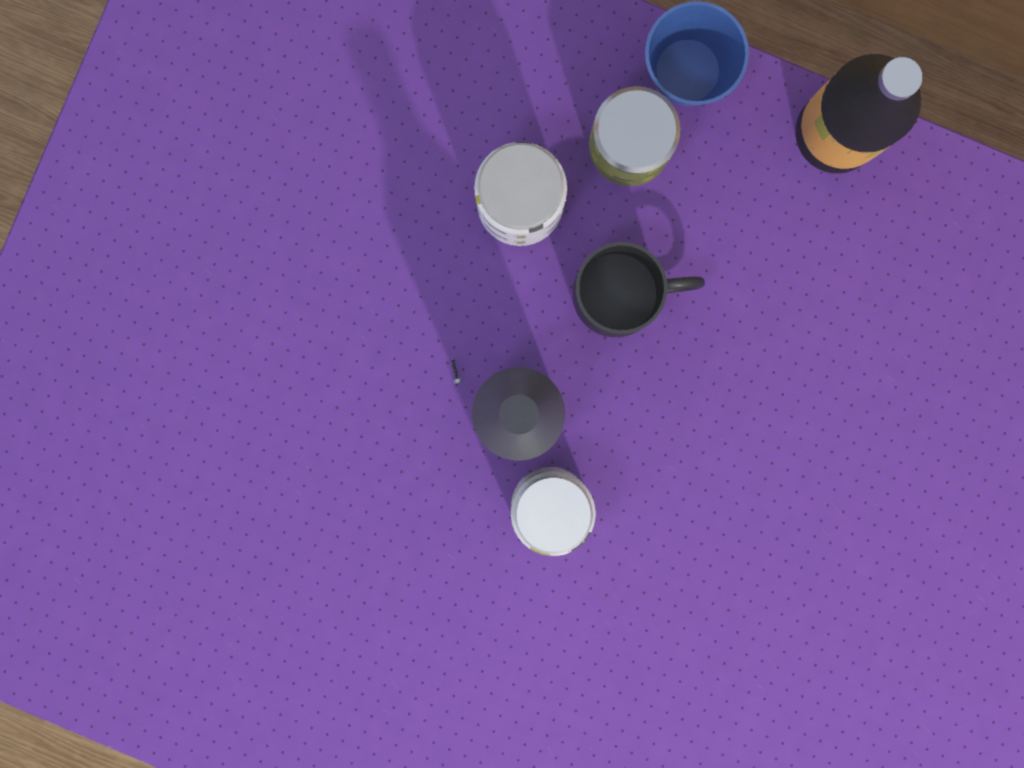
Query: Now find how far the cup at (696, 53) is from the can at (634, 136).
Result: 0.15 metres
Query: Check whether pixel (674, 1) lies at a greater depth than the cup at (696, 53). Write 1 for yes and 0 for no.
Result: 1
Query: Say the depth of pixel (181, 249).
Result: 1.79 metres
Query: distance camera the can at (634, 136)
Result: 1.68 metres
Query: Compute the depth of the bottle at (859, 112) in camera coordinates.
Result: 1.57 metres
